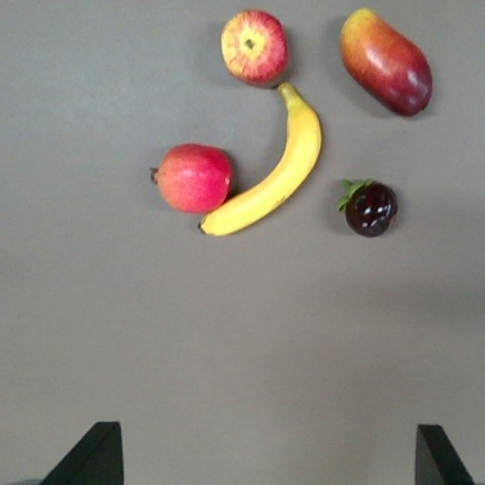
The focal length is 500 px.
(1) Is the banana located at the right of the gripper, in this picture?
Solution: nope
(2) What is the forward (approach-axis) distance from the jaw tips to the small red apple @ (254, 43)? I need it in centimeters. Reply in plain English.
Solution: Estimated 35.3 cm.
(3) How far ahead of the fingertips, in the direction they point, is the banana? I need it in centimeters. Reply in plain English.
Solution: Approximately 39.9 cm.
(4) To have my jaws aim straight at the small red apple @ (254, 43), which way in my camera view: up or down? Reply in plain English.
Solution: Up in the wrist-cam view.
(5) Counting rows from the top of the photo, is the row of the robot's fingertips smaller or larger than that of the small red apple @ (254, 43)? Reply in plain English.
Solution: The row number is larger for the robot's fingertips.
